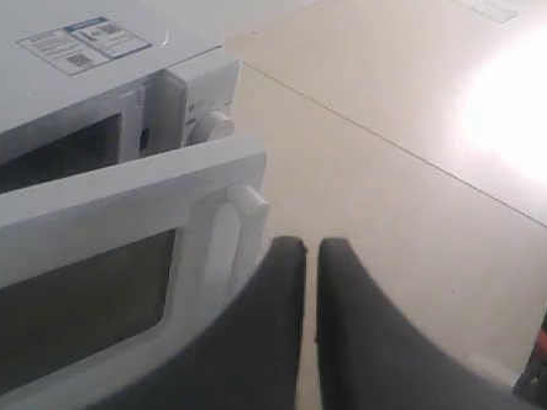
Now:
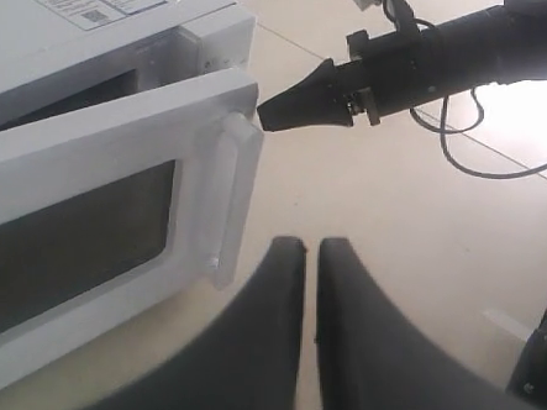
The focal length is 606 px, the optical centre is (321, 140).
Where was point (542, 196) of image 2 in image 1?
[525, 236]
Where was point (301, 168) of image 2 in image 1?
[285, 208]
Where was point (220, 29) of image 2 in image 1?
[205, 72]
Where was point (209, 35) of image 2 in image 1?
[194, 78]
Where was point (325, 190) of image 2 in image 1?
[309, 231]
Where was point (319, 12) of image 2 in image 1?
[302, 50]
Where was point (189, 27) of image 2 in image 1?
[174, 71]
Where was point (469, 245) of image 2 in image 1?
[454, 286]
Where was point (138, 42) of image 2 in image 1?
[123, 87]
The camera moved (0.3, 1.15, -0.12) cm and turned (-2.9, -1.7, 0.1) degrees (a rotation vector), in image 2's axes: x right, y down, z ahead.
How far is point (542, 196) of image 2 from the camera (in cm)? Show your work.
Same point in image 1: (525, 236)
Lens distortion: small
With the camera's turn undone = (525, 236) rotated by (2.9, 1.7, -0.1) degrees = (544, 205)
Shift in y = 205 − 196 = 9 px, too small to triangulate
Depth by eye ≈ 85.5 cm
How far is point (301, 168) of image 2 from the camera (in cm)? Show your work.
Same point in image 1: (285, 208)
Lens distortion: small
With the camera's turn undone = (285, 208) rotated by (2.9, 1.7, -0.1) degrees = (303, 177)
Shift in y = 177 − 168 = 9 px, too small to triangulate
Depth by eye ≈ 79.5 cm
